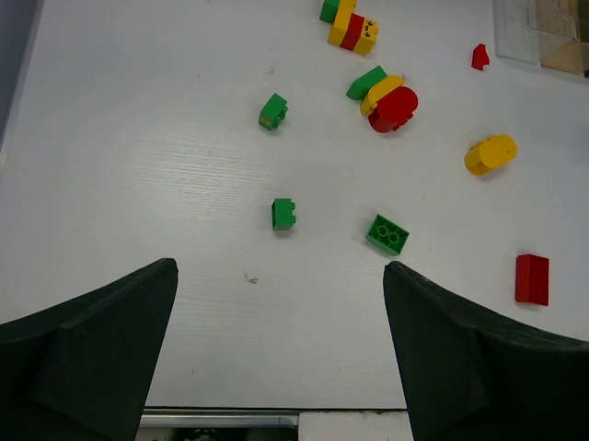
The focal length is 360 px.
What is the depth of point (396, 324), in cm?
12.9
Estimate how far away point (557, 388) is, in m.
0.053
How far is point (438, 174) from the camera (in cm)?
48.6
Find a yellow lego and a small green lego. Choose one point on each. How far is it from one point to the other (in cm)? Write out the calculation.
Yellow lego: pixel (495, 151), depth ≈ 47.4 cm
Small green lego: pixel (387, 236), depth ≈ 43.2 cm
Difference in the image plane ≈ 19.2 cm
Depth difference = 47.4 − 43.2 = 4.2 cm
Straight-line distance = √(difference in the image plane² + depth difference²) = √(19.2² + 4.2²) = 19.7 cm
